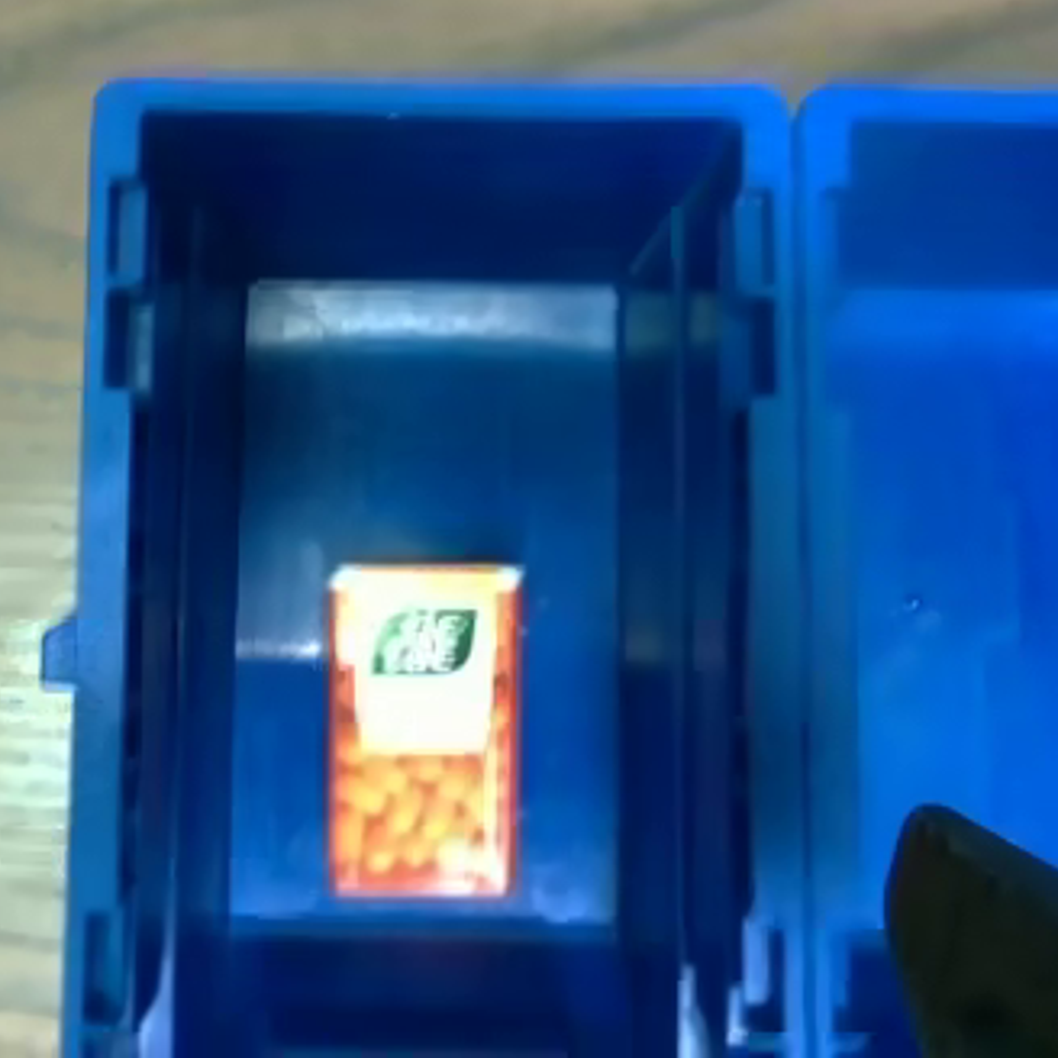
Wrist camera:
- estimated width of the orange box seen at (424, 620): 3 centimeters
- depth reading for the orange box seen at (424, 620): 19 centimeters
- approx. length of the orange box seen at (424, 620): 6 centimeters
